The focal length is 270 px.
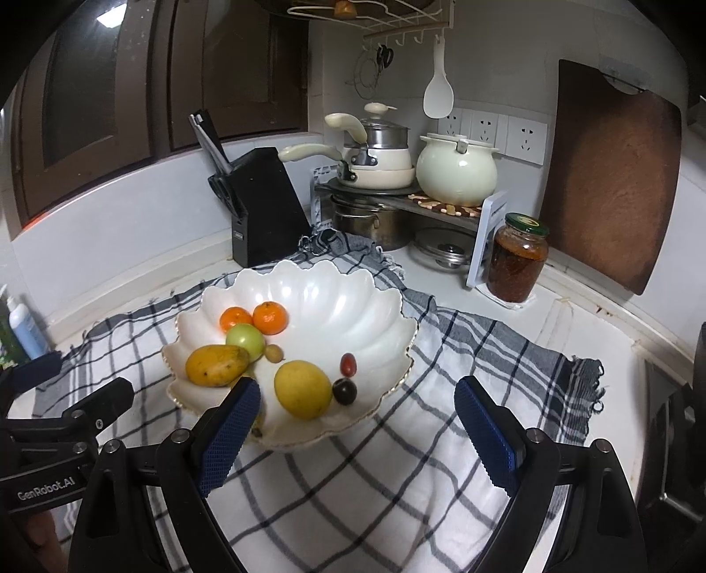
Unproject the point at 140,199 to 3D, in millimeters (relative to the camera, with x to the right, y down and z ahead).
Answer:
(-417, -200, 373)

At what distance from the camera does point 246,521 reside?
16.9 cm

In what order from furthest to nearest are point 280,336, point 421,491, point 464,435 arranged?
point 280,336 > point 464,435 > point 421,491

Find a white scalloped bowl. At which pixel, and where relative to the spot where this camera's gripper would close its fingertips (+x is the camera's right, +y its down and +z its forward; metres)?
[353,304], offset (-0.006, -0.034, 0.247)

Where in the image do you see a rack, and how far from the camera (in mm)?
(489, 232), 397 mm

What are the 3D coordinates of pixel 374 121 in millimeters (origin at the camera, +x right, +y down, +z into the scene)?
(36, -371, 467)

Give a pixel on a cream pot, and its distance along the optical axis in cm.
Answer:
(457, 170), 40.6 cm

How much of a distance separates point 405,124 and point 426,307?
48.7 cm

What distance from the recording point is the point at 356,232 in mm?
562

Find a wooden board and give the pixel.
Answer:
(613, 176)

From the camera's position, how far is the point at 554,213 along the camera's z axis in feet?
1.315

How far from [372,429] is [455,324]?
0.199 metres

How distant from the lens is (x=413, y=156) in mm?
583

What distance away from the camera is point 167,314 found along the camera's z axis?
387 mm

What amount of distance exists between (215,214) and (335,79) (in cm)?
44.8

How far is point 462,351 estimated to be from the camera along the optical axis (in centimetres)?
33.9

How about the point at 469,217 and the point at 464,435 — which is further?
the point at 469,217

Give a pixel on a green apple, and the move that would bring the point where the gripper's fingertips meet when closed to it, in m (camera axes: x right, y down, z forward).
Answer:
(245, 337), offset (-0.129, 0.003, 0.164)

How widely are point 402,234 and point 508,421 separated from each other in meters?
0.544

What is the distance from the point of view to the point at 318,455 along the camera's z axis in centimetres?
23.3

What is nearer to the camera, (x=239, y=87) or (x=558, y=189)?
(x=558, y=189)

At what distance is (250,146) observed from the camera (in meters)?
0.492

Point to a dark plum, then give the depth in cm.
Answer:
(344, 391), 25.5 cm
